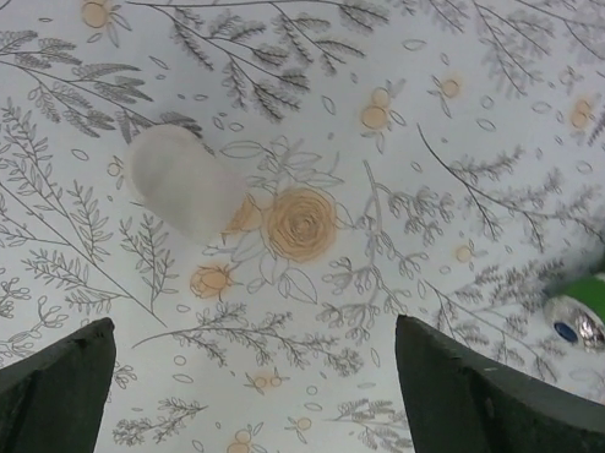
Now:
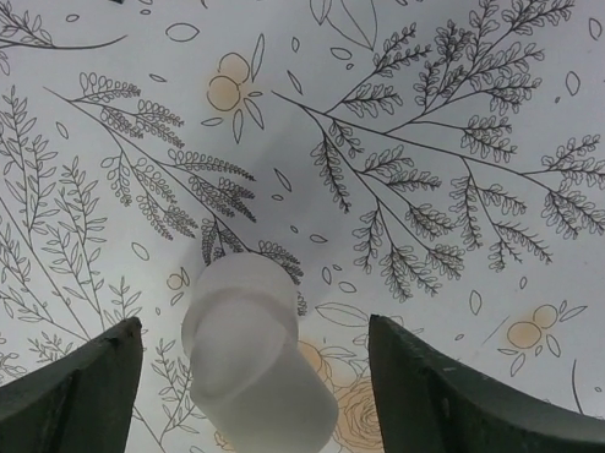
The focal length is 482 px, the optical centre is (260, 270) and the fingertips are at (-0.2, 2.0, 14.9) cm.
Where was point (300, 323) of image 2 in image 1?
[215, 168]
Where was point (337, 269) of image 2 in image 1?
[223, 116]
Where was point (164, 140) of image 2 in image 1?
[66, 63]
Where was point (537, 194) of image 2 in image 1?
[332, 10]
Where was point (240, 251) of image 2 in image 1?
[150, 127]
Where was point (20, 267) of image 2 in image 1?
out of view
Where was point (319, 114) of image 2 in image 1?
[164, 6]
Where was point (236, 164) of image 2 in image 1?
[123, 63]
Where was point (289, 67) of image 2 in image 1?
out of view
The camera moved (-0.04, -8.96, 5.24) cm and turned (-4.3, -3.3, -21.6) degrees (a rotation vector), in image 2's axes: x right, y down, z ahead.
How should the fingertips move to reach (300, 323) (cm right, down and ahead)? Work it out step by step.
Same point in image 1: (215, 168)
Lens distortion: small
Without the rotation = (215, 168) rotated by (4.3, 3.3, 21.6) degrees = (290, 126)
Disparity in y = 126 - 323 = -197 px
Pixels from centre = 126 - 270 = -144 px
Depth = (focal length * move down - pixels from centre * move ahead) / disparity = (482 * (-8.96) - (-144) * 5.24) / (-197) = (-4318.72 - (-754.56)) / (-197) = -3564.16 / (-197) = 18.1 cm
Right of the camera = (x - centre x) * depth / focal length = (300 - 260) * 18.1 / 482 = 1.5 cm
Down from the camera = (y - centre y) * depth / focal length = (323 - 270) * 18.1 / 482 = 2.0 cm
From the fingertips = (right, down, depth) - fingertips = (1.5, 2.0, 18.1) - (-0.2, 2.0, 14.9) = (1.7, 0.0, 3.2) cm
Between the fingers? no
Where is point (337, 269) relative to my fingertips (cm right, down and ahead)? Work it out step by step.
Same point in image 1: (223, 116)
Lens distortion: small
Without the rotation = (223, 116) rotated by (4.3, 3.3, 21.6) degrees = (317, 78)
Disparity in y = 78 - 269 = -191 px
Pixels from centre = 78 - 270 = -192 px
Depth = (focal length * move down - pixels from centre * move ahead) / disparity = (482 * (-8.96) - (-192) * 5.24) / (-191) = (-4318.72 - (-1006.08)) / (-191) = -3312.64 / (-191) = 17.3 cm
Right of the camera = (x - centre x) * depth / focal length = (337 - 260) * 17.3 / 482 = 2.8 cm
Down from the camera = (y - centre y) * depth / focal length = (269 - 270) * 17.3 / 482 = 0.0 cm
From the fingertips = (right, down, depth) - fingertips = (2.8, 0.0, 17.3) - (-0.2, 2.0, 14.9) = (3.0, -2.0, 2.4) cm
Between the fingers? no
